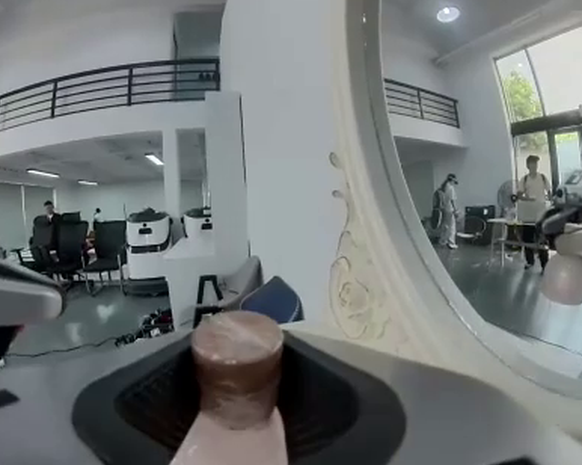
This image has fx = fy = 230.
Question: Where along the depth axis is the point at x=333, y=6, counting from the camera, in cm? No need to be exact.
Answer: Depth: 27 centimetres.

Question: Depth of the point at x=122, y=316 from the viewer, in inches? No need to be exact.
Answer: About 78 inches.

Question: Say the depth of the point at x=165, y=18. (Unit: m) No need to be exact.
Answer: About 2.55 metres from the camera.

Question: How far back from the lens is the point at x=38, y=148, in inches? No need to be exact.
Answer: Around 87 inches.

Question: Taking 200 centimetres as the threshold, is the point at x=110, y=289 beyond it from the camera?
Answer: yep

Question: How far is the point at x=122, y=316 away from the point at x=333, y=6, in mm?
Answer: The distance is about 2835 millimetres.

